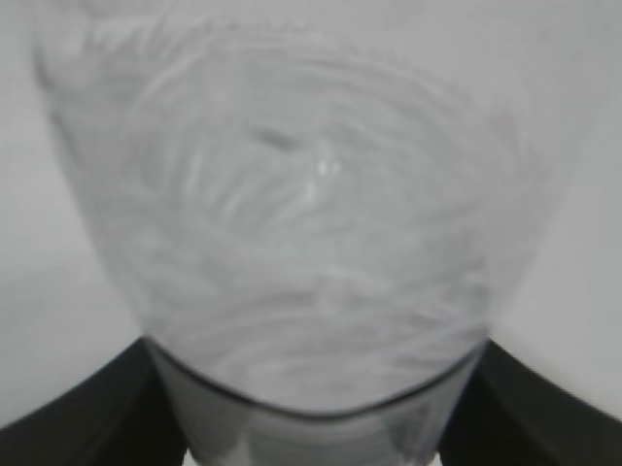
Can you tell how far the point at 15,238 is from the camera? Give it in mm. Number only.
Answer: 371
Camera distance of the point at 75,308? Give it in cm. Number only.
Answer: 33.7
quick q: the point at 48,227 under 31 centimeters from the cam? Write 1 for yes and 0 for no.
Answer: 0
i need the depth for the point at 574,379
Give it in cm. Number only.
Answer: 40.2
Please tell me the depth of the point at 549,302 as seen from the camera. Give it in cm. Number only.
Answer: 40.0
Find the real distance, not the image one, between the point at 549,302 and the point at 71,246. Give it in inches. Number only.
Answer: 15.4
